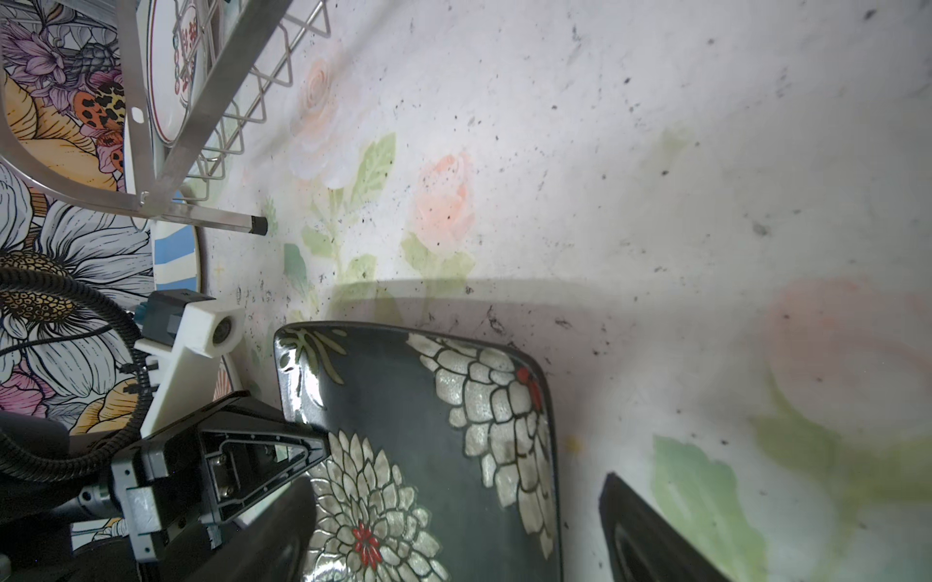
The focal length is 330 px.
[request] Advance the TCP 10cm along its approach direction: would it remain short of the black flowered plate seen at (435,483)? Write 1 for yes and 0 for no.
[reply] 0
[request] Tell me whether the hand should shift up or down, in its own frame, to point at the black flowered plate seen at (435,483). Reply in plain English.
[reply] In gripper coordinates, pointing straight at the black flowered plate seen at (435,483) requires the gripper to move down.
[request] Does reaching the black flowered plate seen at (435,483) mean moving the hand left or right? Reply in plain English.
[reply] With respect to the fingers, the black flowered plate seen at (435,483) is located on the left.
